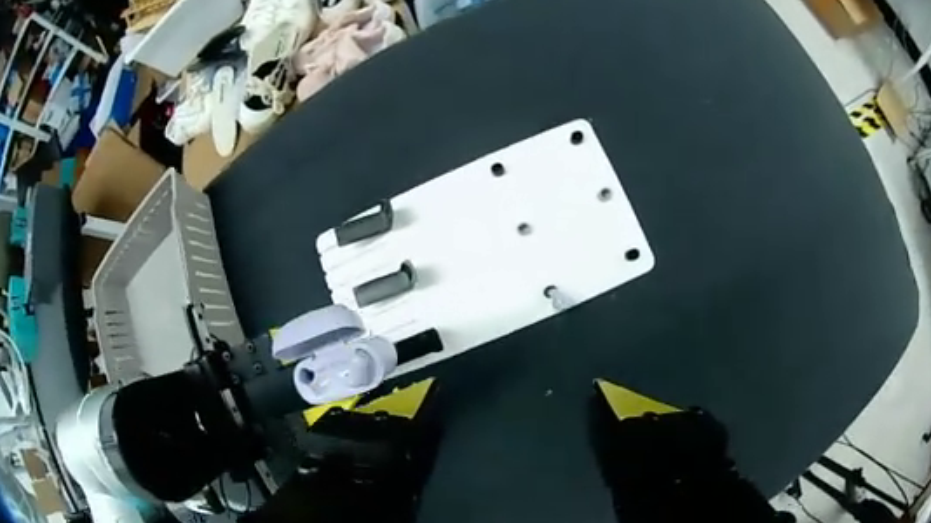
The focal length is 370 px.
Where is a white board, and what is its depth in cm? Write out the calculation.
Position in the image: (492, 236)
Edge pixels: (447, 175), (516, 329)
Apparent span = √((516 - 447)² + (329 - 175)²) = 169 px
Physical span ≈ 15.7 cm
Distance = focal length · physical span / apparent span = 370 · 15.7 / 169 = 34.4 cm
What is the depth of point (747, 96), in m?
0.344
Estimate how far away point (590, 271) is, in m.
0.323
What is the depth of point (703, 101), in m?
0.346
